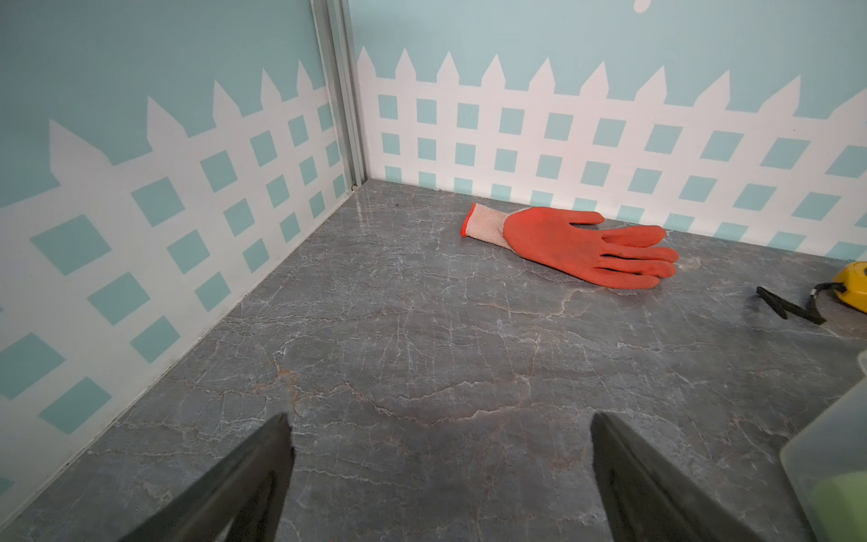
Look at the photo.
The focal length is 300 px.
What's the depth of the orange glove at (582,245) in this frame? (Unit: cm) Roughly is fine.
Approximately 33 centimetres
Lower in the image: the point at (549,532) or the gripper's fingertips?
The point at (549,532)
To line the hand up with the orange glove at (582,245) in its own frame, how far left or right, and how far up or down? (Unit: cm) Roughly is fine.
16 centimetres right and 4 centimetres down
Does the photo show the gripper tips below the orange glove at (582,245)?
Yes
